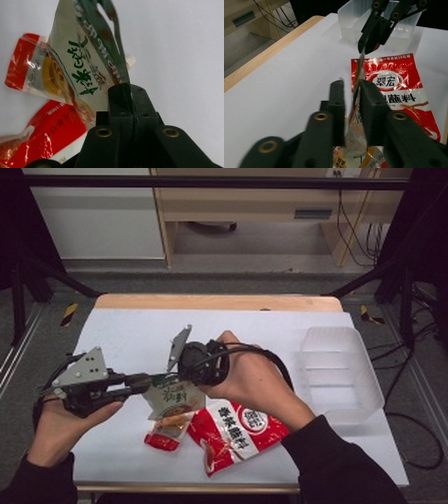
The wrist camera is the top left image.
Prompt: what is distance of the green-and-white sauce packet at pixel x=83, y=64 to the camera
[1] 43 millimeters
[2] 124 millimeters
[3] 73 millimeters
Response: [2]

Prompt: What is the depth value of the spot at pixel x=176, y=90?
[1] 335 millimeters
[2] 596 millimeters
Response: [1]

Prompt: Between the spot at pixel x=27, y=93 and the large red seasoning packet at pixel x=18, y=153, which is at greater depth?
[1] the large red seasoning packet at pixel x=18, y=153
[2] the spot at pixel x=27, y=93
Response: [2]

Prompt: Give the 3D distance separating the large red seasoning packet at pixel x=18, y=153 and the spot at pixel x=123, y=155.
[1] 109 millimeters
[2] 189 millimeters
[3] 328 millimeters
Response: [2]

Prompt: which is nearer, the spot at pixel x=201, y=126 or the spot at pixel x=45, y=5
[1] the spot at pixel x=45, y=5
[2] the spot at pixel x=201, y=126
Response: [1]

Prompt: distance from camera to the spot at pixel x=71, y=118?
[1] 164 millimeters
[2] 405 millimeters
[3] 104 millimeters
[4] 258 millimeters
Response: [4]

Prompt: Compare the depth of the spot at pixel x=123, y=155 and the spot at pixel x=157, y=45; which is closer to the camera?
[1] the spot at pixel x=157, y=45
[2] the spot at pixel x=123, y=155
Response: [2]

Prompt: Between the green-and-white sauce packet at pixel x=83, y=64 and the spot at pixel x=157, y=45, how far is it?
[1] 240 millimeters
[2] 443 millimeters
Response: [1]

